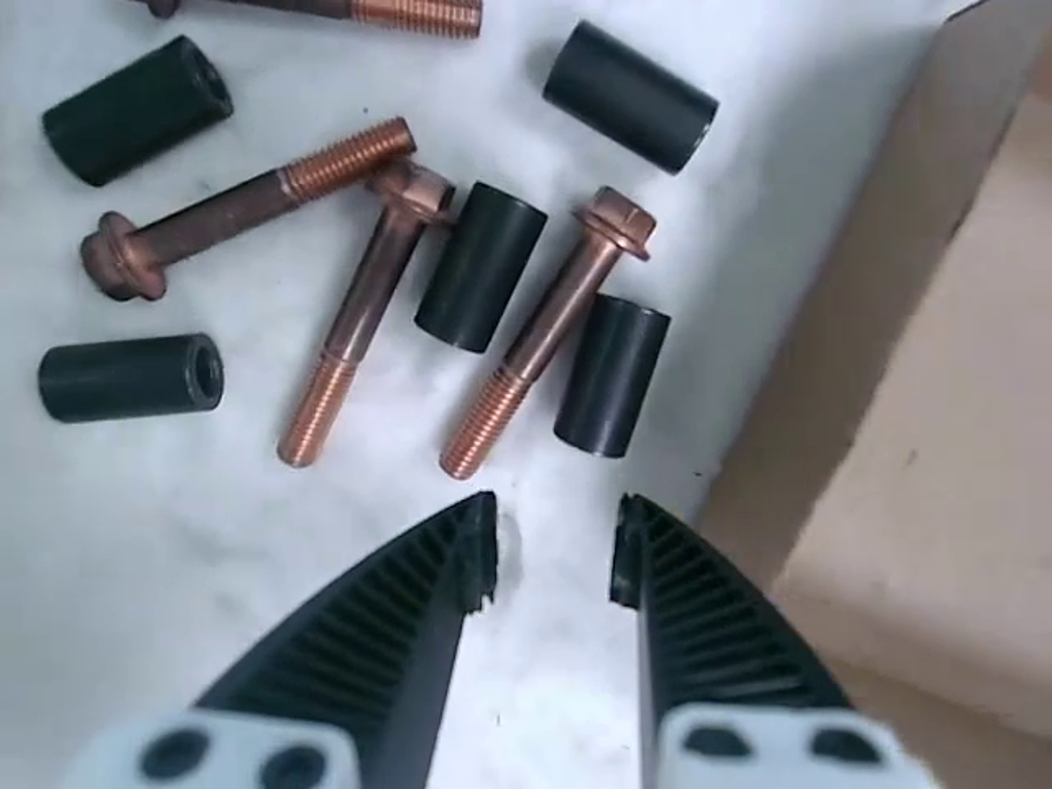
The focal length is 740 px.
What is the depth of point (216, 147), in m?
0.164
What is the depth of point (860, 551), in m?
0.183
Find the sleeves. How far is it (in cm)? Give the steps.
Position in the image: (479, 268)
Endpoints: (445, 341), (513, 196)
Size in the image = sqrt((513 - 445)^2 + (341 - 196)^2) = 160 px
Actual size ≈ 3.3 cm
Distance from the camera = focal length * actual size / size in the image = 740 * 3.3 / 160 = 15.3 cm
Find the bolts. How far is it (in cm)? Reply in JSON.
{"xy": [359, 318], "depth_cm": 16.3}
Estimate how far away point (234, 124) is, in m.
0.163
